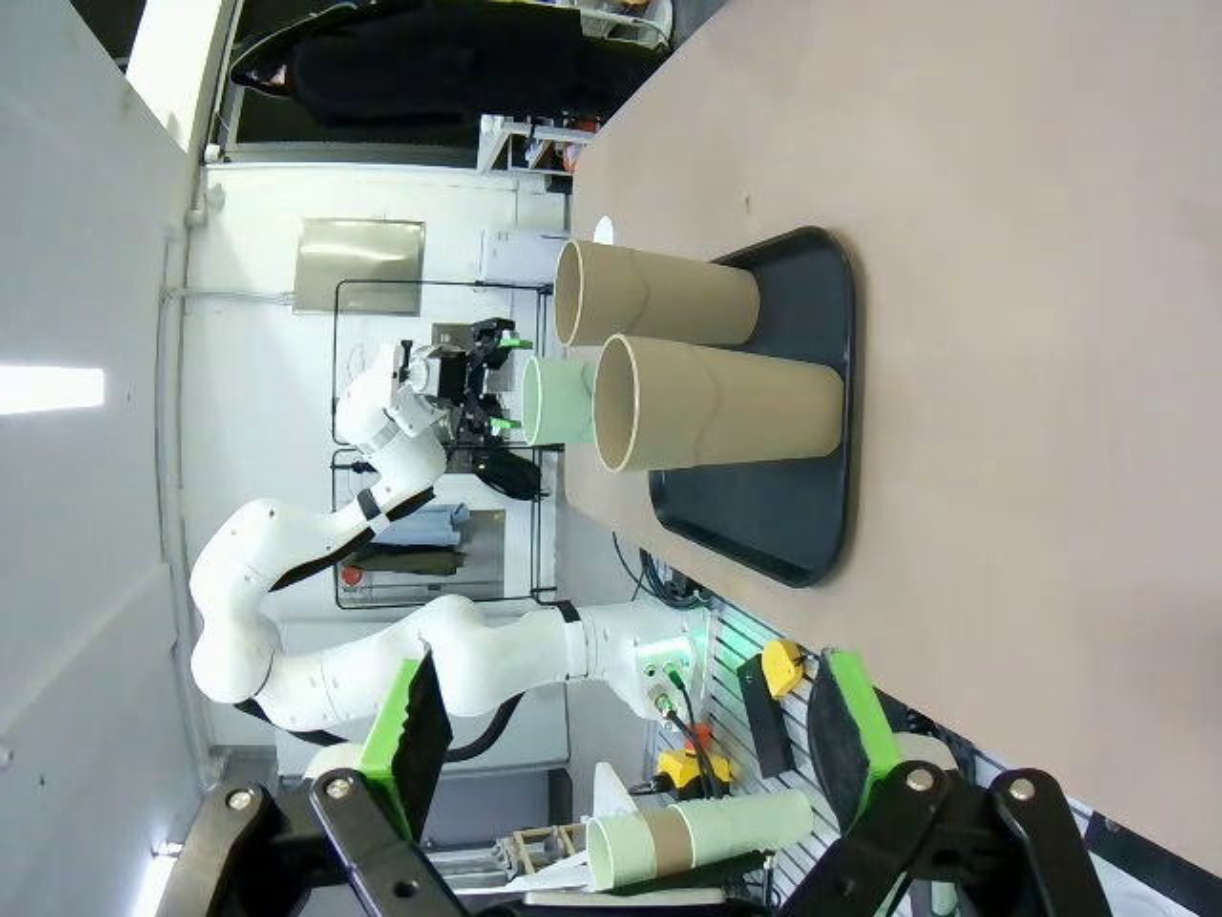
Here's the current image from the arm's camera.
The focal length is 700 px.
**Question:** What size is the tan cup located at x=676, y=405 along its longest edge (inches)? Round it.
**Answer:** The longest side of the tan cup located at x=676, y=405 is approximately 7 in.

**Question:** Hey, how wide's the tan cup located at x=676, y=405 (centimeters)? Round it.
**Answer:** Width-wise, the tan cup located at x=676, y=405 comes in at 7 cm.

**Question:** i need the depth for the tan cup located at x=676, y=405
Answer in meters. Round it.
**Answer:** From the viewpoint of this photo, the tan cup located at x=676, y=405 is 0.40 m away.

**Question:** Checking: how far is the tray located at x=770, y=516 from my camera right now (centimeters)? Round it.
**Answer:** The z-distance from the camera to the tray located at x=770, y=516 is 55 cm.

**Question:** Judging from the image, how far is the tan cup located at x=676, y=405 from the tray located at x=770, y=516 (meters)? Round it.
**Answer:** Measured point to point, the tan cup located at x=676, y=405 and the tray located at x=770, y=516 are 0.19 m apart.

